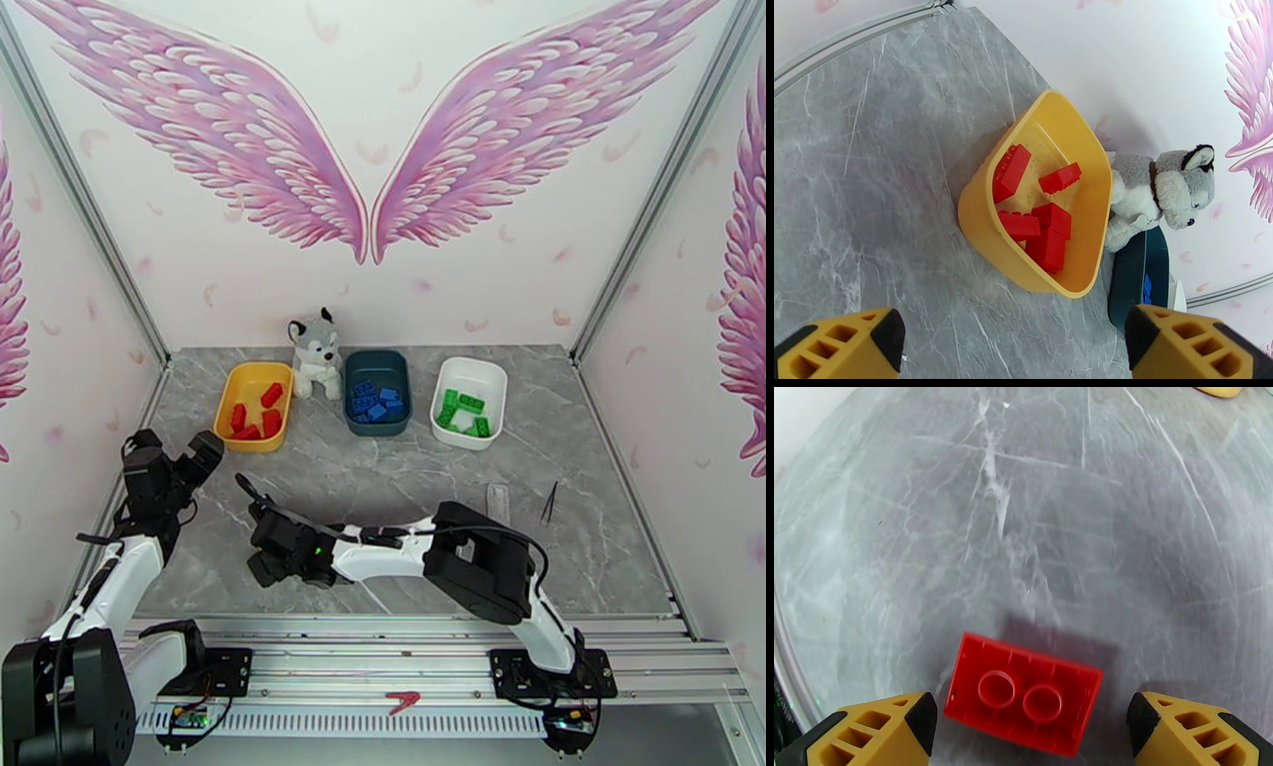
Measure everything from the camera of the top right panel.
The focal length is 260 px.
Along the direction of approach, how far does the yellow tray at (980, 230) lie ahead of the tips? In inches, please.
Approx. 4.6 inches
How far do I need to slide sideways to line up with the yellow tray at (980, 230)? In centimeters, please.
Left by 3.0 centimeters
